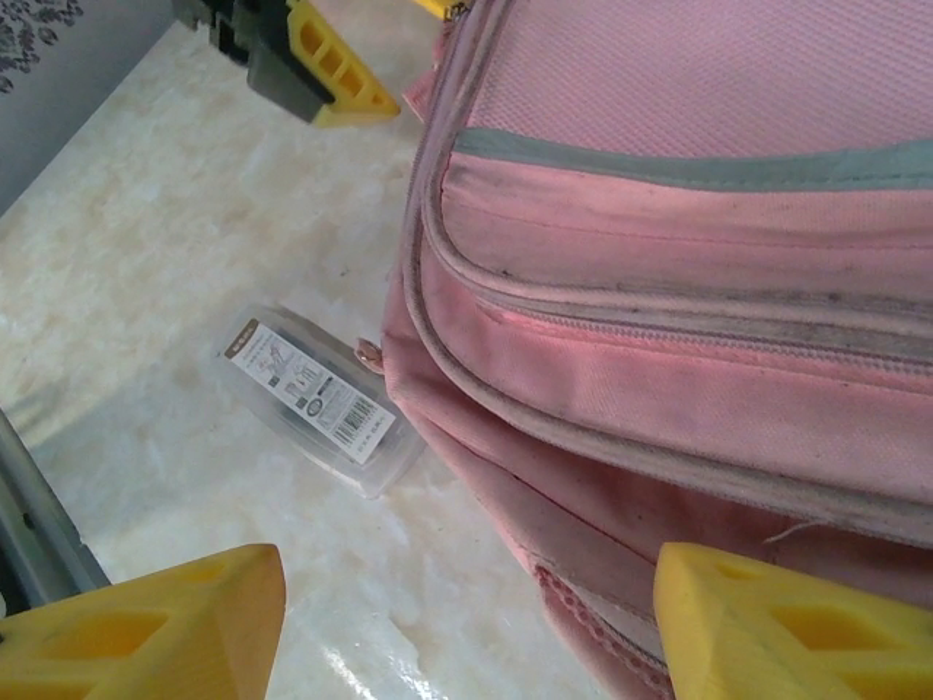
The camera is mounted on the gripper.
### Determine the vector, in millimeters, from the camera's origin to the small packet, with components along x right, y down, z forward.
[-74, 14, 264]

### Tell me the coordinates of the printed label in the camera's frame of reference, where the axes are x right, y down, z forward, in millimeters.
[-61, 21, 255]

